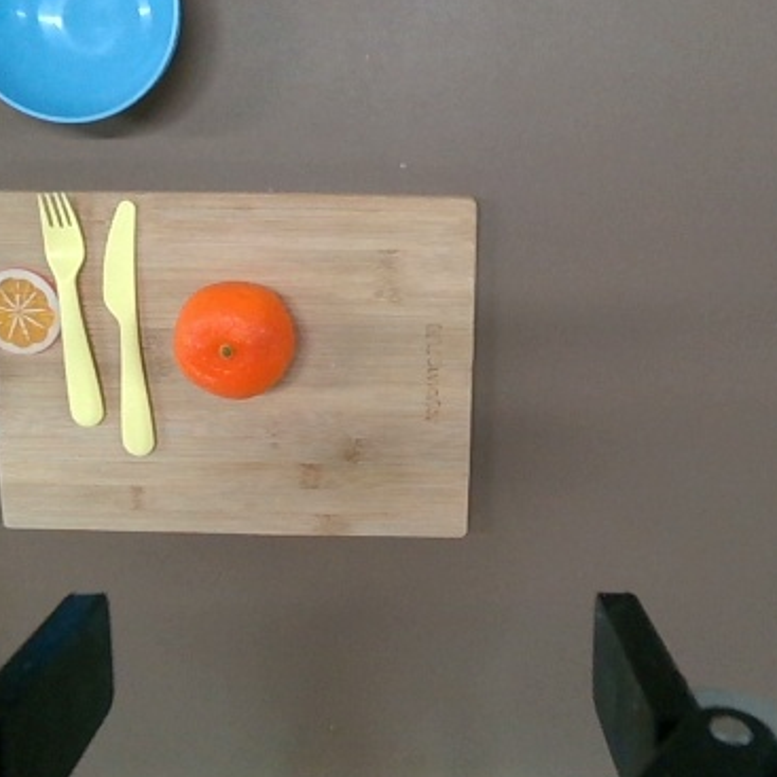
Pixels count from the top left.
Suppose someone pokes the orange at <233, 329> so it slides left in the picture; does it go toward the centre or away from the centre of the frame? away from the centre
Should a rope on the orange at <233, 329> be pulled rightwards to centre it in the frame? yes
